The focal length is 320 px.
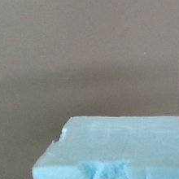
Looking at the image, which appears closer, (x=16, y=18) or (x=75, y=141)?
(x=75, y=141)

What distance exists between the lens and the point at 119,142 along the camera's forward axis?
0.14 m

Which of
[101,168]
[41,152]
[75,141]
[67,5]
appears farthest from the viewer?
[41,152]

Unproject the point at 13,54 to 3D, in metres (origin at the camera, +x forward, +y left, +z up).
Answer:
(0.591, 0.135, 0.063)

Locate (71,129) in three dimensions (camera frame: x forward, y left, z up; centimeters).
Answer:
(16.4, 0.9, -2.0)

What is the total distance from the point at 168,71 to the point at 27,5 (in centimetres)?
26.9

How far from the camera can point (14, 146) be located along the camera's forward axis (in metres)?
0.66

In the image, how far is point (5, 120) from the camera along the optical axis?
0.65m

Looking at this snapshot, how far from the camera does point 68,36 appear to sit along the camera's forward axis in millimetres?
557

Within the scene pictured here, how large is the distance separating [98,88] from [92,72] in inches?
1.27

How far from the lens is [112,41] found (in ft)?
1.78

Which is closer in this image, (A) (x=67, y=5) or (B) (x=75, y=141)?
(B) (x=75, y=141)

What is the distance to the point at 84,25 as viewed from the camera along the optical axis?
544mm

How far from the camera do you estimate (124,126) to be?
6.41 inches

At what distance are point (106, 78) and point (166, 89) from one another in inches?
4.34

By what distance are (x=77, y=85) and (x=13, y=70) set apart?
0.12 m

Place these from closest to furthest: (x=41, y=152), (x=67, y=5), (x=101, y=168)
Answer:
(x=101, y=168)
(x=67, y=5)
(x=41, y=152)

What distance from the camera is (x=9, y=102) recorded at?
2.060 feet

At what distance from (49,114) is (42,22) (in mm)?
174

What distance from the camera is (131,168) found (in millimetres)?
118

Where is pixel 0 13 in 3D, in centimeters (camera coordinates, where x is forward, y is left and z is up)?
(56.8, 15.3, 13.3)

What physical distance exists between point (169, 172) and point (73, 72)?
1.546 ft
